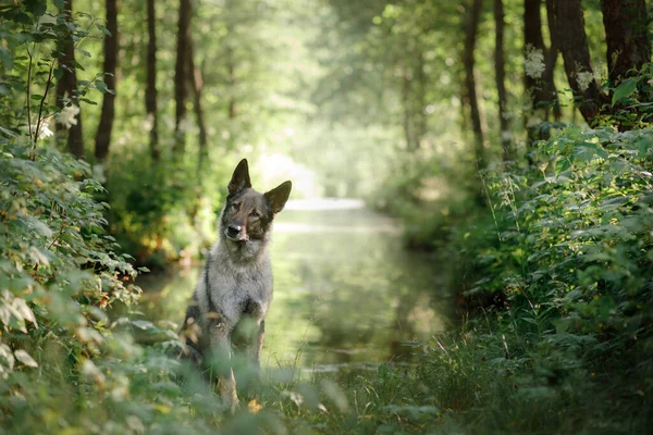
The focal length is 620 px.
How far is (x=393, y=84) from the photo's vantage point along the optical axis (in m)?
39.2

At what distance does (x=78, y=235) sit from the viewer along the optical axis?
4.87 metres

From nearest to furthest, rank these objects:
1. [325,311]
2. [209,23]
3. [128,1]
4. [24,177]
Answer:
[24,177], [325,311], [128,1], [209,23]

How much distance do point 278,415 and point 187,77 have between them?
21.1 m

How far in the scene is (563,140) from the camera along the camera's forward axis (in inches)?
205

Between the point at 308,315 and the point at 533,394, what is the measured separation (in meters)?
5.50

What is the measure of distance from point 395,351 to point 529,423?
12.4ft

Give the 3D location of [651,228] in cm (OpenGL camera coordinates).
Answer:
(217, -8, -417)

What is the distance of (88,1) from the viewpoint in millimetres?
22078

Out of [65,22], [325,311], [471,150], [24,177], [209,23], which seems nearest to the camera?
[24,177]

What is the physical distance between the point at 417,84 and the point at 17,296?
99.4ft

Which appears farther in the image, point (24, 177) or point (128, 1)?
point (128, 1)

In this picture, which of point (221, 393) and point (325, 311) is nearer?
point (221, 393)

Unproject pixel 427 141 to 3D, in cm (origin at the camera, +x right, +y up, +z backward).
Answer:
(439, 330, -2719)

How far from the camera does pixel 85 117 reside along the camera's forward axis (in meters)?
22.3

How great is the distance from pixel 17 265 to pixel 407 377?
10.9ft

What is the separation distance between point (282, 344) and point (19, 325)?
4.75 meters

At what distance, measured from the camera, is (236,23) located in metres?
30.7

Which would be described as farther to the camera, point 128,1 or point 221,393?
point 128,1

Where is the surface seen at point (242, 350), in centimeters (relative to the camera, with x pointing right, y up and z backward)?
(-77, -121, -567)

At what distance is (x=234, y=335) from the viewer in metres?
5.64

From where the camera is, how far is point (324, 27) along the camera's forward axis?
1662 inches

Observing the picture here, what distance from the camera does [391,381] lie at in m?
5.40
